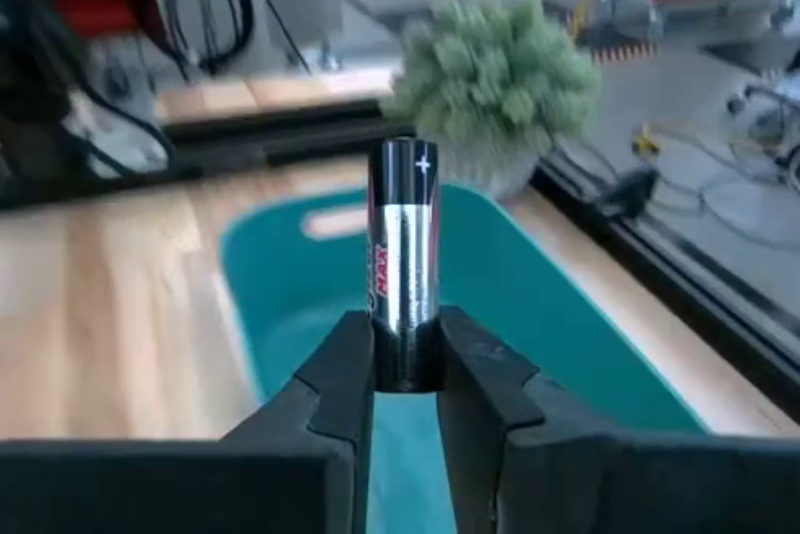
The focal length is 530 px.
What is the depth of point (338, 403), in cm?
6.7
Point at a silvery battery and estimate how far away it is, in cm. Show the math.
Location: (404, 242)
Edge pixels: (404, 137), (404, 391)
Size in pixels = 391 − 137 = 254 px
Real size ≈ 5.1 cm
Depth = focal length × real size / size in pixels = 530 × 5.1 / 254 = 10.6 cm
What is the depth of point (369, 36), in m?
2.995
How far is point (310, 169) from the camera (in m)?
0.436
